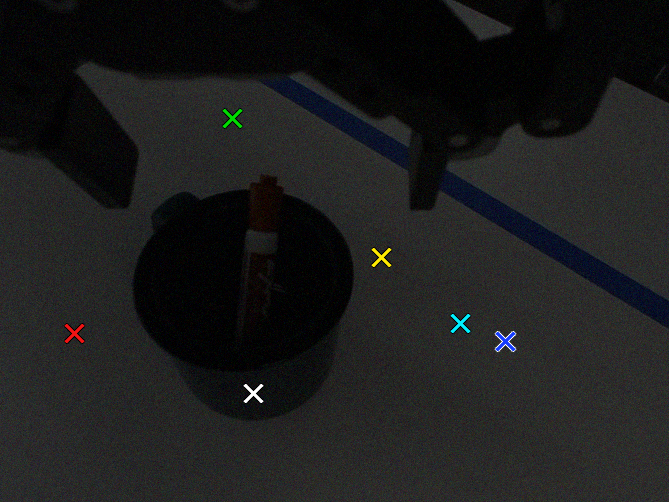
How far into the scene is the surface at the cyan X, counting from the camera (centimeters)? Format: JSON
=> {"answer_cm": 34}
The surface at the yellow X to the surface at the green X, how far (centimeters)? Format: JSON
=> {"answer_cm": 18}
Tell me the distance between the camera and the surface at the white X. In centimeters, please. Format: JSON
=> {"answer_cm": 25}
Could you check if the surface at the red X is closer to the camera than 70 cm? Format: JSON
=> {"answer": true}
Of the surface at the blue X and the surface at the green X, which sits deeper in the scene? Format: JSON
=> {"answer": "surface at the green X"}
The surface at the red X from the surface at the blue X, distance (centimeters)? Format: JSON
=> {"answer_cm": 27}
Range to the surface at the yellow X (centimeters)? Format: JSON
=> {"answer_cm": 36}
